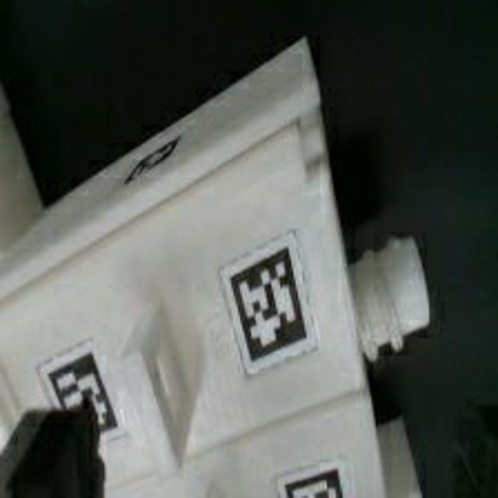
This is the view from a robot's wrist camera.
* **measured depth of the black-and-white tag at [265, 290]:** 4.4 inches
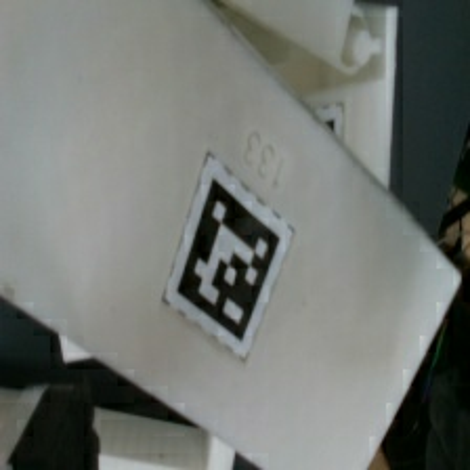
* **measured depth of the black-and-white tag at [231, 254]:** 3.4 inches
